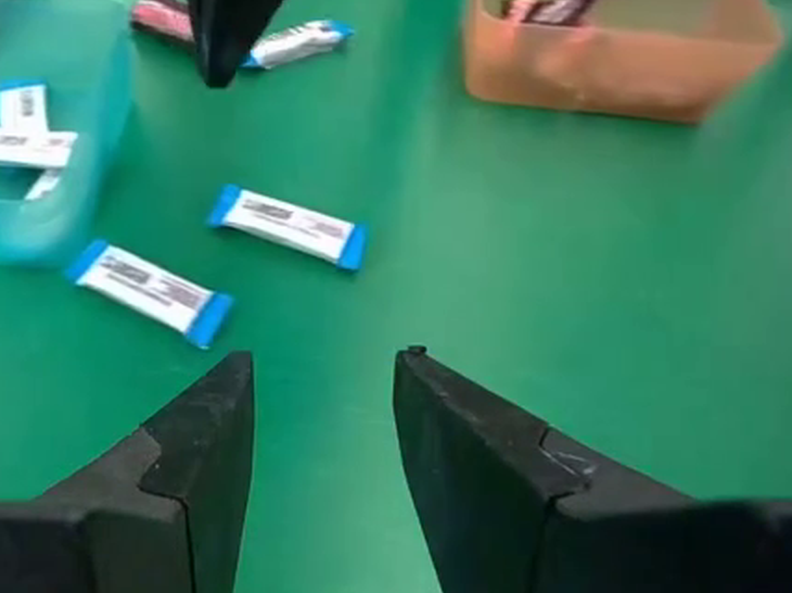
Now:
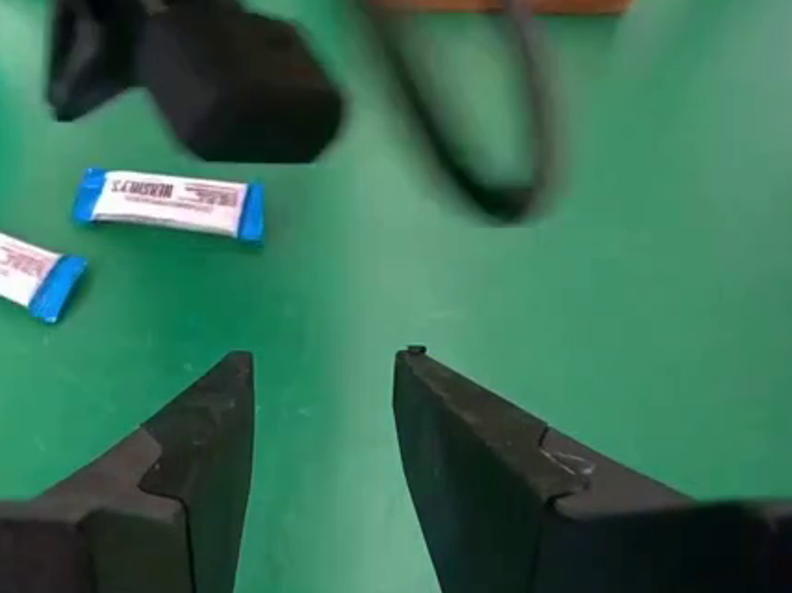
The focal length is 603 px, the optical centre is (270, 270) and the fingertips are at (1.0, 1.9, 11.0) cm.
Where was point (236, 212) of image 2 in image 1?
[341, 243]
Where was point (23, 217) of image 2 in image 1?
[175, 252]
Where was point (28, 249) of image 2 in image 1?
[184, 284]
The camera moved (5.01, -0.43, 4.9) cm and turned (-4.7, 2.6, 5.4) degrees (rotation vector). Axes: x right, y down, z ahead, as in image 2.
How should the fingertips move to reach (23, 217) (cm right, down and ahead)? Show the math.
Match in image 1: (175, 252)
Lens distortion: small
With the camera's turn undone = (175, 252) rotated by (4.7, -2.6, -5.4) degrees = (143, 212)
Disparity in x = 143 − 23 = 120 px
Pixels from centre = 143 − 270 = -127 px
Depth = (focal length × move right − pixels from centre × move ahead) ÷ disparity = (603 × 5.01 − (-127) × 4.9) ÷ 120 = (3021.03 − (-622.3)) ÷ 120 = 3643.33 ÷ 120 = 30.4 cm
Right of the camera = (x − centre x) × depth ÷ focal length = (23 − 270) × 30.4 ÷ 603 = -12.5 cm
Down from the camera = (y − centre y) × depth ÷ focal length = (217 − 270) × 30.4 ÷ 603 = -2.7 cm
Offset = (right, down, depth) − fingertips = (-12.5, -2.7, 30.4) − (1.0, 1.9, 11.0) = (-13.5, -4.6, 19.4) cm
Between the fingers? no
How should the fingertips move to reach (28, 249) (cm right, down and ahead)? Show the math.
Match in image 1: (184, 284)
Lens distortion: small
With the camera's turn undone = (184, 284) rotated by (4.7, -2.6, -5.4) degrees = (155, 244)
Disparity in x = 155 − 28 = 127 px
Pixels from centre = 155 − 270 = -115 px
Depth = (focal length × move right − pixels from centre × move ahead) ÷ disparity = (603 × 5.01 − (-115) × 4.9) ÷ 127 = (3021.03 − (-563.5)) ÷ 127 = 3584.53 ÷ 127 = 28.2 cm
Right of the camera = (x − centre x) × depth ÷ focal length = (28 − 270) × 28.2 ÷ 603 = -11.3 cm
Down from the camera = (y − centre y) × depth ÷ focal length = (249 − 270) × 28.2 ÷ 603 = -1.0 cm
Offset = (right, down, depth) − fingertips = (-11.3, -1.0, 28.2) − (1.0, 1.9, 11.0) = (-12.3, -2.9, 17.2) cm
Between the fingers? no
